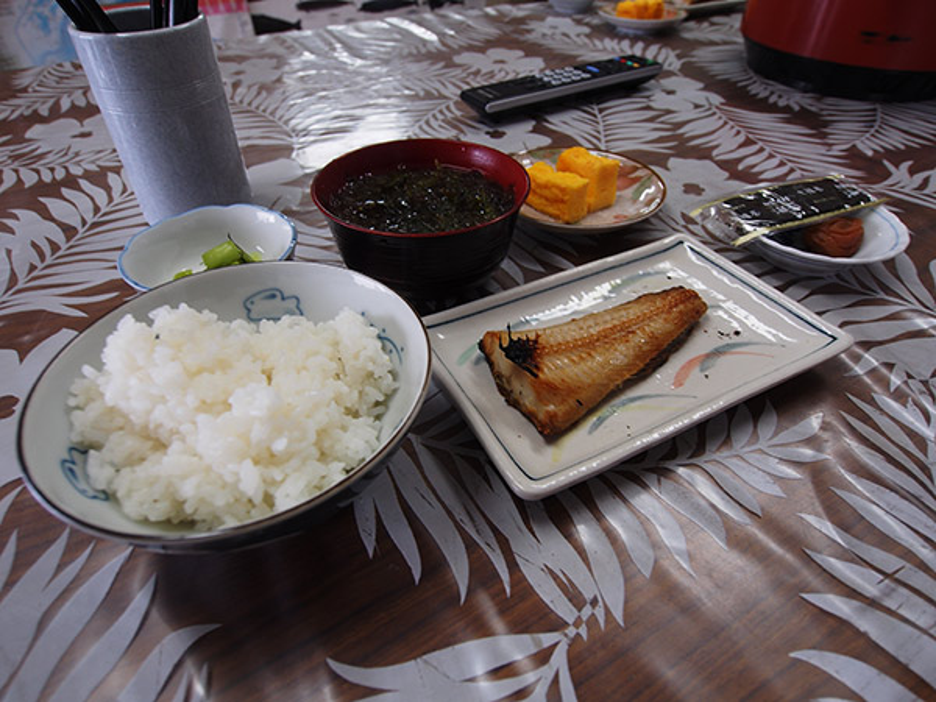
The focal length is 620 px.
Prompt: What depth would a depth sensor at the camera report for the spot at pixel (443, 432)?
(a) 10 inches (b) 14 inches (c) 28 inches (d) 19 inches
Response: a

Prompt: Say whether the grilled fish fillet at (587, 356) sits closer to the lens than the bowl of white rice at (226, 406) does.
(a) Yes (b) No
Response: b

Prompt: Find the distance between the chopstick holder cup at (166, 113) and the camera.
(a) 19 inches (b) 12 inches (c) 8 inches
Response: b

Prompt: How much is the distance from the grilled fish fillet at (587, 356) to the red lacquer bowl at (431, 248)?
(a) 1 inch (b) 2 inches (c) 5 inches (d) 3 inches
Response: d

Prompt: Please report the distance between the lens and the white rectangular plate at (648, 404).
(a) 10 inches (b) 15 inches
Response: a

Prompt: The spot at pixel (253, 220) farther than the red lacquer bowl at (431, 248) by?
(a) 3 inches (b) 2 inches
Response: b

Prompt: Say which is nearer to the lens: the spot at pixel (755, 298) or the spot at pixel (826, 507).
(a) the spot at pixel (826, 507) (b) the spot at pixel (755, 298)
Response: a

